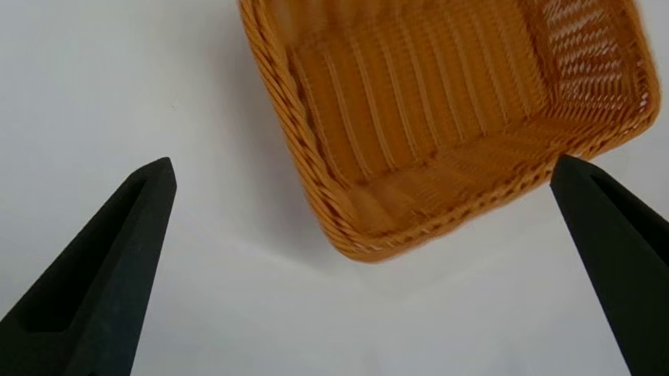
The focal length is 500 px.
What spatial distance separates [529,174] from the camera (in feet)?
1.132

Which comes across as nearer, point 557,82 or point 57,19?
point 57,19

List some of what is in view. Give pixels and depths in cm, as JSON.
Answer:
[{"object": "orange-tan basket", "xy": [451, 85], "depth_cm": 42.2}]

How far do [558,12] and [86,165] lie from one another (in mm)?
388

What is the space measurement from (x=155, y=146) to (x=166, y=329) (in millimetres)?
130

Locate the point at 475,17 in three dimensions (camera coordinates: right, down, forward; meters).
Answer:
(0.121, -0.146, 0.431)

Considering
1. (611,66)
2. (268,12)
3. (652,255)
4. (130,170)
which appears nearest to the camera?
(652,255)

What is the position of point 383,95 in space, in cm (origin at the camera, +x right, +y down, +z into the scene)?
(3.9, -7.4, 40.4)

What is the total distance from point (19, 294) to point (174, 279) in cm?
9.8

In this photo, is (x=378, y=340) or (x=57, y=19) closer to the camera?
(x=57, y=19)

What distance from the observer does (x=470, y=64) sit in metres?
0.428

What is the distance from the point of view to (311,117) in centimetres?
38.6

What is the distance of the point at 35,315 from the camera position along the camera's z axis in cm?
7.7

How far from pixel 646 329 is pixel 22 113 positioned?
36.4 cm

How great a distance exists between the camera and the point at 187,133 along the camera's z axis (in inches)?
14.24

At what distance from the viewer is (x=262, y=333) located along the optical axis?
374 mm

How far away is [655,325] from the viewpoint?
8.5 centimetres

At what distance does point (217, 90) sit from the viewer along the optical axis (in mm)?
369
